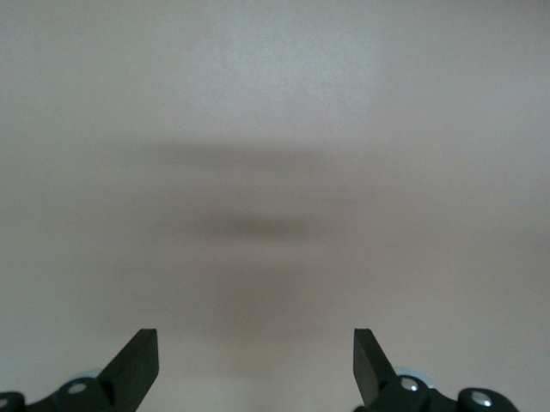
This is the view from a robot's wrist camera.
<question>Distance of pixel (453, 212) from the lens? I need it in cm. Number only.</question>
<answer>48.9</answer>
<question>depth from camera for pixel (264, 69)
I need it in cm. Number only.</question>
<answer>42.7</answer>
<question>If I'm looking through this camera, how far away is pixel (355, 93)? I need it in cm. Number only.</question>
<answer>43.7</answer>
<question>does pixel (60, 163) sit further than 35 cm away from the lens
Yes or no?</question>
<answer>Yes</answer>
